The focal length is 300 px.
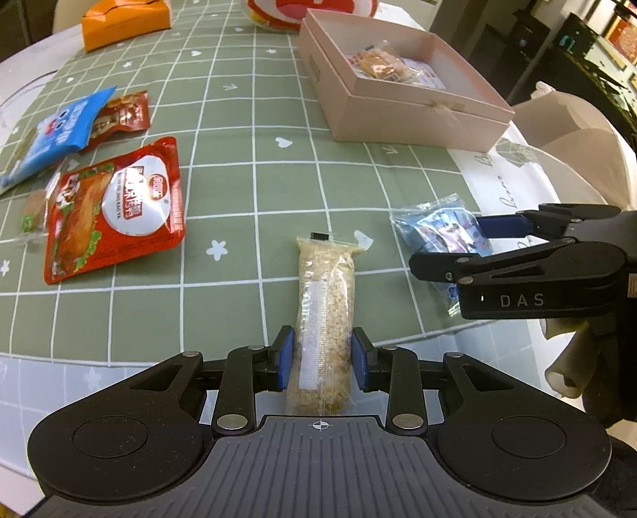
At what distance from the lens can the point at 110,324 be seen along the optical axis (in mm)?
152

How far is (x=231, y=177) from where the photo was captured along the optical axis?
0.214 meters

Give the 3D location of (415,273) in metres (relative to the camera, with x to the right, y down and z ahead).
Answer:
(0.060, 0.006, 0.181)

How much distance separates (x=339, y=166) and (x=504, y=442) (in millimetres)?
226

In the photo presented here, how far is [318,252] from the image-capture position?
17.3 centimetres

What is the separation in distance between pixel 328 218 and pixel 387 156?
3.78 inches

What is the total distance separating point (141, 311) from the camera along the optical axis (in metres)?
0.160

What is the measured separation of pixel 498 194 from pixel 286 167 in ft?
0.728

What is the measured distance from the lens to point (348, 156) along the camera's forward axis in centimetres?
24.5

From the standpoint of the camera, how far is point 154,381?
0.075 m

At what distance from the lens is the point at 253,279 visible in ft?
0.604

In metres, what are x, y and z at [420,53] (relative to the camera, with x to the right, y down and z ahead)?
(0.153, -0.315, 0.347)

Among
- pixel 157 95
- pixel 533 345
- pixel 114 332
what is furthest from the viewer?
pixel 157 95

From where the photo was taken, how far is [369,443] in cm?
5.4

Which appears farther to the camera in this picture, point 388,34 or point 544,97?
point 544,97

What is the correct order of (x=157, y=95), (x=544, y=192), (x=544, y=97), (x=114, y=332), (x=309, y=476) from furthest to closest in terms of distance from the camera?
1. (x=544, y=97)
2. (x=544, y=192)
3. (x=157, y=95)
4. (x=114, y=332)
5. (x=309, y=476)

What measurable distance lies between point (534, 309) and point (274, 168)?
20.0 centimetres

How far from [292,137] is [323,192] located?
6.5cm

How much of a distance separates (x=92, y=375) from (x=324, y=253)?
16.6 cm

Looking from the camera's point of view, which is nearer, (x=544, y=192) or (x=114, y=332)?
(x=114, y=332)

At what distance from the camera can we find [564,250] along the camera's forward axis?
4.37 inches

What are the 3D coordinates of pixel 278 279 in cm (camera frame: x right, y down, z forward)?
(-2.6, 1.0, 18.7)

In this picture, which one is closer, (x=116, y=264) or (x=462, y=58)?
(x=116, y=264)
